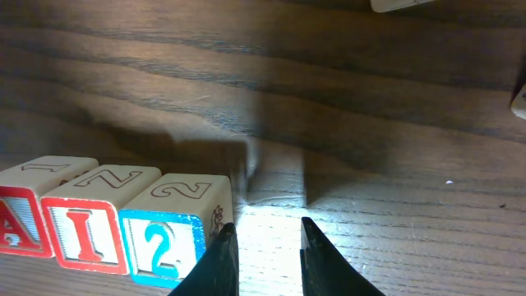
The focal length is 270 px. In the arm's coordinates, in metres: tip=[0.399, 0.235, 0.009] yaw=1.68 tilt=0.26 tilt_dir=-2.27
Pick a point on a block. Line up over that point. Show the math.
Block: pixel (80, 205)
Spot straight below the gripper: (267, 222)
Offset right in the picture ≈ -0.056 m
Offset up in the picture ≈ 0.017 m
Picture right, in the arm's axes = (cos(yaw), sin(yaw)) = (cos(1.68), sin(1.68)) = (-0.109, 0.994)
Picture up, in the arm's axes = (-sin(yaw), cos(yaw)) = (-0.994, -0.109)
Move = offset right · picture right + offset up · picture up = -0.056 · (-0.109, 0.994) + 0.017 · (-0.994, -0.109) = (-0.011, -0.058) m
New position = tip + move = (0.399, 0.235) + (-0.011, -0.058) = (0.388, 0.177) m
Distance to move = √((-0.011)² + (-0.058)²) = 0.059 m
Lined up already (within 0.02 m)? 0.059 ≥ 0.02, so no
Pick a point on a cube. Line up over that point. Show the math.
Cube: pixel (174, 217)
Spot straight below the gripper: (267, 222)
Offset right in the picture ≈ -0.023 m
Offset up in the picture ≈ 0.016 m
Picture right, in the arm's axes = (cos(yaw), sin(yaw)) = (cos(1.68), sin(1.68)) = (-0.109, 0.994)
Picture up, in the arm's axes = (-sin(yaw), cos(yaw)) = (-0.994, -0.109)
Move = offset right · picture right + offset up · picture up = -0.023 · (-0.109, 0.994) + 0.016 · (-0.994, -0.109) = (-0.013, -0.025) m
New position = tip + move = (0.399, 0.235) + (-0.013, -0.025) = (0.386, 0.210) m
Distance to move = √((-0.013)² + (-0.025)²) = 0.028 m
Lined up already (within 0.02 m)? 0.028 ≥ 0.02, so no
